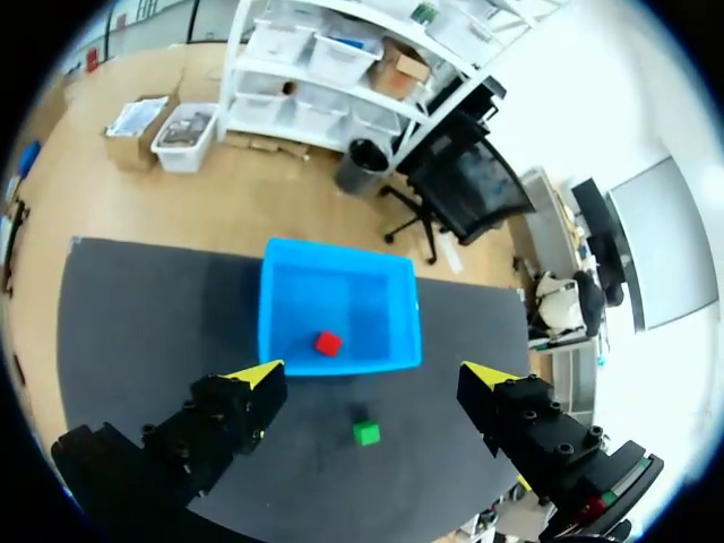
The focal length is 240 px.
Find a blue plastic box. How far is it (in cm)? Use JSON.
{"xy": [355, 294], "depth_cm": 39.7}
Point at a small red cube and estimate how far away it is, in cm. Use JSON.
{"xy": [328, 344], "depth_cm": 32.1}
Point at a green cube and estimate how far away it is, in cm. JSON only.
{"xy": [365, 430], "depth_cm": 30.8}
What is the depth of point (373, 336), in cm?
39.2
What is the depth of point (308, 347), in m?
0.335
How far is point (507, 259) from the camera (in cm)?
215.0
